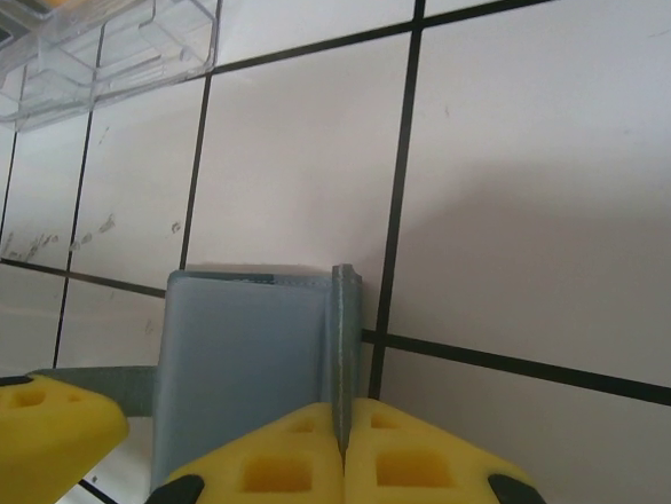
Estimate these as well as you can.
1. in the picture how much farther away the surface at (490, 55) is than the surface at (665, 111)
25mm
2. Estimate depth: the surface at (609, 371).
105mm
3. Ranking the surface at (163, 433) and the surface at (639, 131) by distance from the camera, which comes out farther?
the surface at (163, 433)
